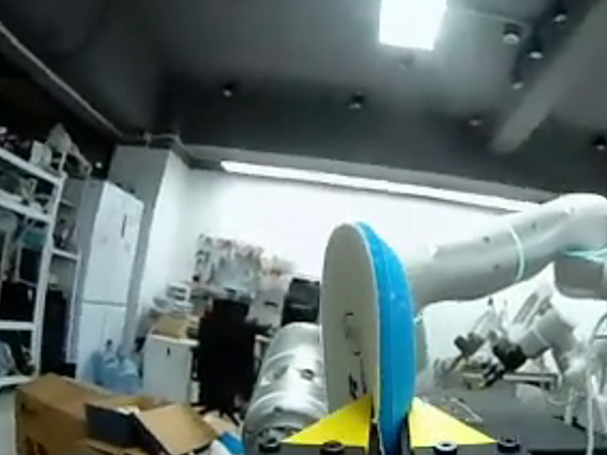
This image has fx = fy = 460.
Between pixel (110, 174) and the spot at (372, 312), what's the distance?
About 538 centimeters.
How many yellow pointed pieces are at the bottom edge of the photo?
Two
depth from camera for pixel (211, 363)
About 355 centimeters.
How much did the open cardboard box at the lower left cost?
Can't tell from the photo
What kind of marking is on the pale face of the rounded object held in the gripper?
It has some dark markings, too blurry to read.
What's the depth of pixel (329, 144) in this frame?
About 469 centimeters.
What's the depth of the spot at (372, 312) in this frame?
About 11 centimeters.
